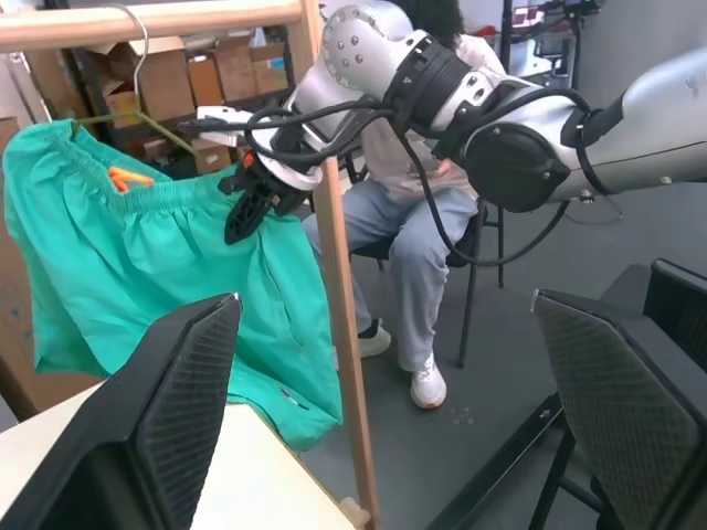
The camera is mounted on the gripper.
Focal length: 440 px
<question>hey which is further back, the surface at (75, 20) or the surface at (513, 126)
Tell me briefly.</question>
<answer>My answer is the surface at (75, 20).</answer>
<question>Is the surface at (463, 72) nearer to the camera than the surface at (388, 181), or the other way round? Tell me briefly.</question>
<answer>The surface at (463, 72) is nearer the lens.</answer>
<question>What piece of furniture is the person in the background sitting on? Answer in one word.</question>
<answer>Chair</answer>
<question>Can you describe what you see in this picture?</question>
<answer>A silver and black robot arm reaches toward green shorts hanging from a wooden rack, with a person sitting on a chair behind it and two black gripper fingers in the foreground.</answer>
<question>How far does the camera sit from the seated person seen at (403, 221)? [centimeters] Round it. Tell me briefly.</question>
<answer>113 cm.</answer>
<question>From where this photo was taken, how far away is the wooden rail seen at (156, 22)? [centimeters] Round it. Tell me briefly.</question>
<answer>Maybe 38 cm.</answer>
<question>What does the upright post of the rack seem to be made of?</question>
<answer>It seems to be made of wood.</answer>
